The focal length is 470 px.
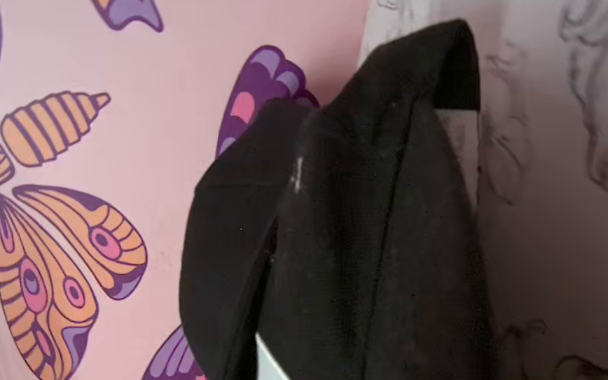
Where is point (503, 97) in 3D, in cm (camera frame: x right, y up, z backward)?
(6.8, 2.8, -15.7)

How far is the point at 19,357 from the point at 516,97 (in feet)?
1.498

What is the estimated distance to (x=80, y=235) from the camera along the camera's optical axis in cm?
38.7

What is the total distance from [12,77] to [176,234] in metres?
0.140

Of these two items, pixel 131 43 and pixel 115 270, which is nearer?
pixel 131 43

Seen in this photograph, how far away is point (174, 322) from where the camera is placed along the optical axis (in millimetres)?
435

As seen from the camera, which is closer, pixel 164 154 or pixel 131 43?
pixel 131 43

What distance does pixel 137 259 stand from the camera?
402mm

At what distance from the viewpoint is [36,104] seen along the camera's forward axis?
0.340 metres

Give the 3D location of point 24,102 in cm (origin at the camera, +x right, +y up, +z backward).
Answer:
(-17.6, 4.9, -33.9)

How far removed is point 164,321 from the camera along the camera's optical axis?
1.425ft

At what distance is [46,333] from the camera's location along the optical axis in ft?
1.394

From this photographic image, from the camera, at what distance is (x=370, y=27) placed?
11.38 inches

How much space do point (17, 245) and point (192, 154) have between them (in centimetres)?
15.0

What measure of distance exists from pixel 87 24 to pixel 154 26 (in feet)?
0.126

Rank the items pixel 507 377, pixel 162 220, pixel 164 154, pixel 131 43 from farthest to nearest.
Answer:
1. pixel 162 220
2. pixel 164 154
3. pixel 131 43
4. pixel 507 377

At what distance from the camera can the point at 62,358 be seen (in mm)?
440

